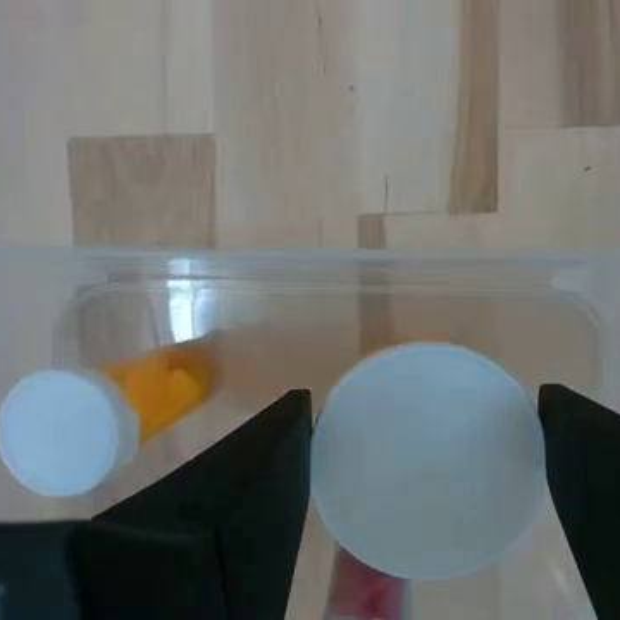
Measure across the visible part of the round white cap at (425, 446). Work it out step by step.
True span ≈ 4.4 cm
Endpoints: (415, 345), (439, 578)
Apparent span = √((439 − 415)² + (578 − 345)²) = 234 px
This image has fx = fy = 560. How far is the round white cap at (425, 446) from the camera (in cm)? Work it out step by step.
Distance = focal length × true span ÷ apparent span = 560 × 4.4 ÷ 234 = 10.5 cm
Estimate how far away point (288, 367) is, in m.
0.178
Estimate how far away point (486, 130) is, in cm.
17.1
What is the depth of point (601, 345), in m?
0.176
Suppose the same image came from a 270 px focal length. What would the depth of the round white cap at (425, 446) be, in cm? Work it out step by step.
Distance = focal length × true span ÷ apparent span = 270 × 4.4 ÷ 234 = 5.1 cm
